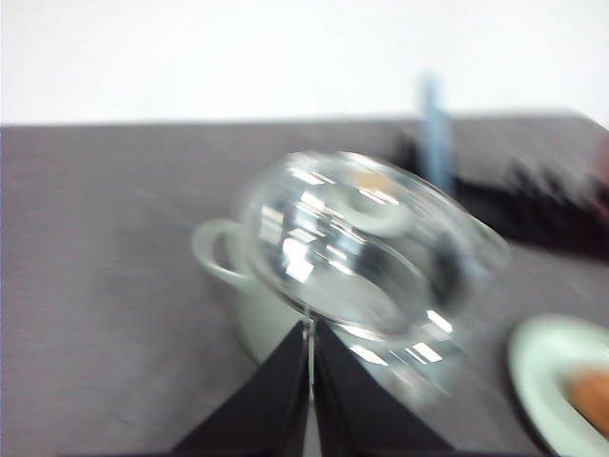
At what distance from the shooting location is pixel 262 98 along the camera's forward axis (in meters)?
0.828

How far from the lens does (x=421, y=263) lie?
0.505 metres

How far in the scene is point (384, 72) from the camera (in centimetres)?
88.7

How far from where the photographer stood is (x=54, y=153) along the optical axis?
0.667 meters

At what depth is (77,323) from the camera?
458 mm

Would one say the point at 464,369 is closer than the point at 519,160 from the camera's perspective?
Yes

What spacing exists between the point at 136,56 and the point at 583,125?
997 mm

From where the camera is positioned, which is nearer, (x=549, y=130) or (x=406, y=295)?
(x=406, y=295)

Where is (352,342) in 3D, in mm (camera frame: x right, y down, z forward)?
(28, 90, 338)

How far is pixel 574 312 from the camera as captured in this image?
0.577m

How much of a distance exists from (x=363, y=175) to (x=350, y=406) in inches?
12.63

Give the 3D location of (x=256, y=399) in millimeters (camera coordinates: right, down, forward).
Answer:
(-12, 33, 85)

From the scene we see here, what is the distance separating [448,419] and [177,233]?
395 mm

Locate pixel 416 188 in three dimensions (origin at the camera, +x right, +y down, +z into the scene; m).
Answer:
(0.108, -0.043, 0.467)

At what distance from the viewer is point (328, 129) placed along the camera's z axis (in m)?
0.845

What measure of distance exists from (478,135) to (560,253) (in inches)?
13.74

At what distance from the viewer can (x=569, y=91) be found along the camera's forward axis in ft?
3.664

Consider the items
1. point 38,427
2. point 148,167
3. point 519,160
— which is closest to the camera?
point 38,427

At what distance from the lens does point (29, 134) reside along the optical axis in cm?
69.3

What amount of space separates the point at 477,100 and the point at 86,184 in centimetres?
85.1

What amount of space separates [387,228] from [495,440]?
0.796 feet

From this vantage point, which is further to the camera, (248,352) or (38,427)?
(248,352)

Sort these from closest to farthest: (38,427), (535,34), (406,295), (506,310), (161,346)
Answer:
(38,427), (161,346), (406,295), (506,310), (535,34)
